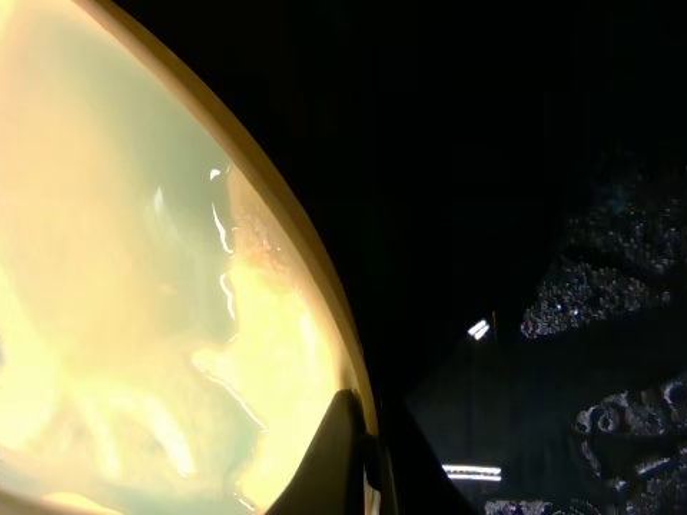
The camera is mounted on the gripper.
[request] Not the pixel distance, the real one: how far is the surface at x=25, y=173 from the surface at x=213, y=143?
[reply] 42 mm
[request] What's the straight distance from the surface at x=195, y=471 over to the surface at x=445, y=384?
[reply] 72 mm
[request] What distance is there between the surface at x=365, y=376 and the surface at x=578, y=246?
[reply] 43 mm
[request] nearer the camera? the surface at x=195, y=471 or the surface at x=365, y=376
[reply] the surface at x=365, y=376
